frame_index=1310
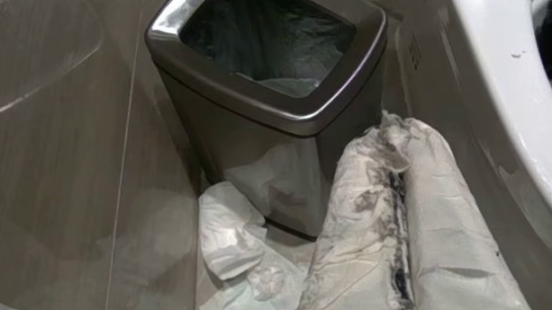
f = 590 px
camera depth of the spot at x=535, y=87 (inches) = 15.8
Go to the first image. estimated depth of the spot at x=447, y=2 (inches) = 18.1
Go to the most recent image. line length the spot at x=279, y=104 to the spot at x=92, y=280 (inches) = 8.9
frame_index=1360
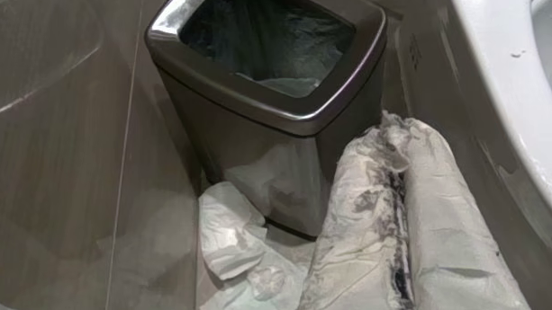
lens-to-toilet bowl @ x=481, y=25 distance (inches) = 17.1
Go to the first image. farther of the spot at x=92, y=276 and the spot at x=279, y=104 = spot at x=279, y=104
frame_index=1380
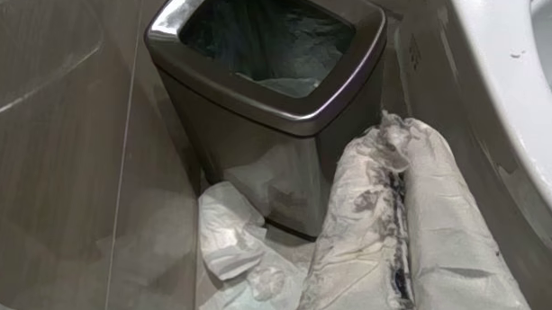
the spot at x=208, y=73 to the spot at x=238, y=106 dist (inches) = 1.8
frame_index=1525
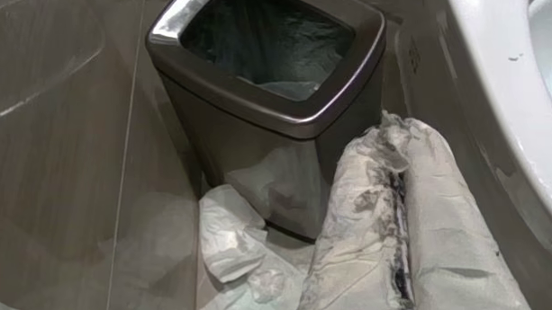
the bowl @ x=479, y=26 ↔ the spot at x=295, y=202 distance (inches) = 13.4
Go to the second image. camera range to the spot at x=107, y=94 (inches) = 20.9
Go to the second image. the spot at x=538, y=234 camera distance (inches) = 14.9
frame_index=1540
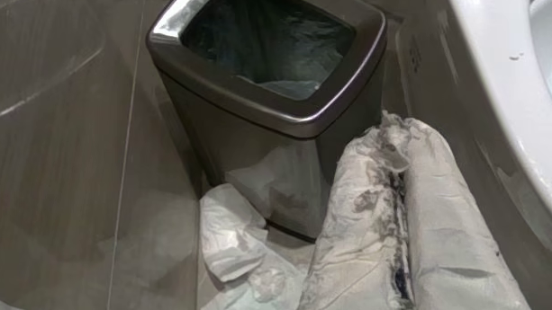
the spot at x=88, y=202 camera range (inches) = 18.1
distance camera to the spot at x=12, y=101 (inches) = 14.2
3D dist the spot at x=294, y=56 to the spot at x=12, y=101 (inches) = 16.3
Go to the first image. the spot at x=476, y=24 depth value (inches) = 17.2
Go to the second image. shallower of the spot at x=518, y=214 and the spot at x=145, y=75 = spot at x=518, y=214
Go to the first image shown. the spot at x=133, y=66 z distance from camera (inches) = 24.2
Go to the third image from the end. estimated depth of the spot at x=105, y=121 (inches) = 20.4
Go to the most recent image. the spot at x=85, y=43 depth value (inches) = 19.3
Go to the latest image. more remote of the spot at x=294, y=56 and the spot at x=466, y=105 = spot at x=294, y=56
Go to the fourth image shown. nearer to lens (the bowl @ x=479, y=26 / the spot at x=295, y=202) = bowl @ x=479, y=26
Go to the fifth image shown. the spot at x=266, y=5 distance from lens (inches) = 27.0
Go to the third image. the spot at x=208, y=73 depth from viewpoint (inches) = 23.1
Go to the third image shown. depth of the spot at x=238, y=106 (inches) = 22.6
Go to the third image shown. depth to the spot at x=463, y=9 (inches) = 17.5
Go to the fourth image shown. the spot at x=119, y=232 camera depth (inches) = 20.5
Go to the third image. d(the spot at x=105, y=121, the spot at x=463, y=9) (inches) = 12.1
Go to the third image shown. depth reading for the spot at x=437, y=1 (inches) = 18.9
